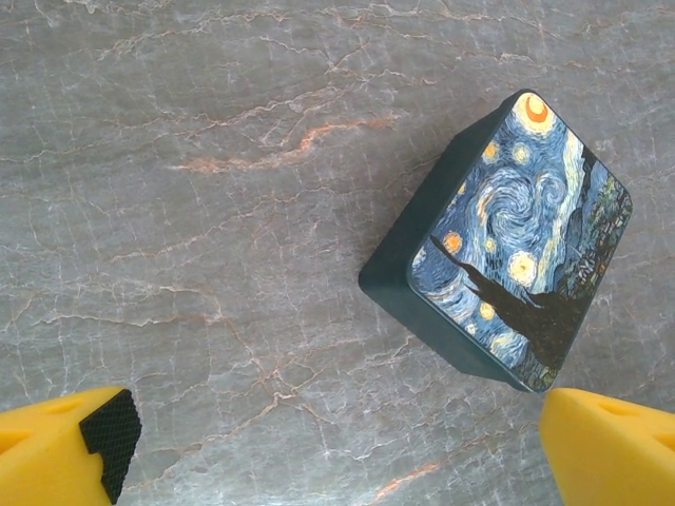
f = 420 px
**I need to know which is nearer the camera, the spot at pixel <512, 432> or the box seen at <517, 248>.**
The box seen at <517, 248> is nearer.

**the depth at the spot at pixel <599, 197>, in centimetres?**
Looks like 29.6 centimetres.

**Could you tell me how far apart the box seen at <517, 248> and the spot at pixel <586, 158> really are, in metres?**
Approximately 0.098 metres.

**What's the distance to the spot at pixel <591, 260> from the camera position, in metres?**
0.286 metres from the camera.

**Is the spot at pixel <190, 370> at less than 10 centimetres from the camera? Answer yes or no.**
No.

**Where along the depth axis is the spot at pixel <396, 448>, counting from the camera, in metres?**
0.300 metres.

